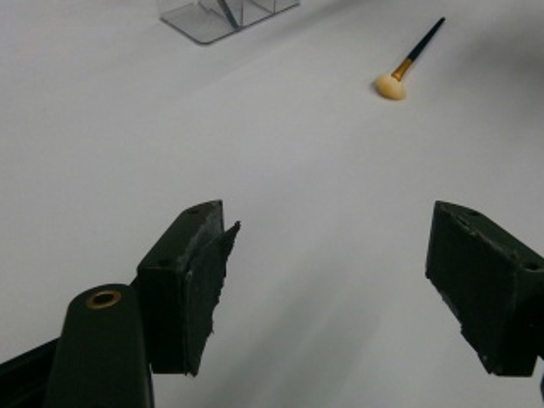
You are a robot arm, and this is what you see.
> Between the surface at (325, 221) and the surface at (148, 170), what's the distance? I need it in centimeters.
Approximately 10.8 cm.
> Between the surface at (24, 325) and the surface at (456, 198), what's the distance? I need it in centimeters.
Approximately 24.4 cm.
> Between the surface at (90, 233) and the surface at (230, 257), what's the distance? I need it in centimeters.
Approximately 7.3 cm.
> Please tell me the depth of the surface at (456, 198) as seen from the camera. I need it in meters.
Approximately 0.233 m.
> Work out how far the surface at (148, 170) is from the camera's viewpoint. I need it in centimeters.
Approximately 22.3 cm.
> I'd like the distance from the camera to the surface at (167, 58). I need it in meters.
Approximately 0.288 m.
